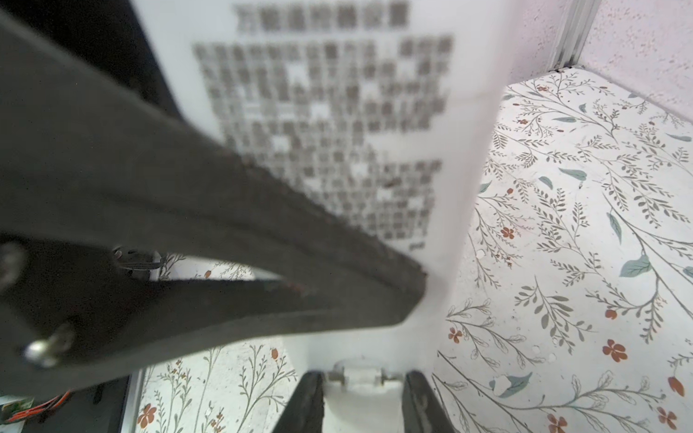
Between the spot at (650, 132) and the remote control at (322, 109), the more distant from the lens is the spot at (650, 132).
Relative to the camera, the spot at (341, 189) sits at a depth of 4.9 cm.
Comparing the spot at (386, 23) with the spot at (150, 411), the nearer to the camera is the spot at (386, 23).
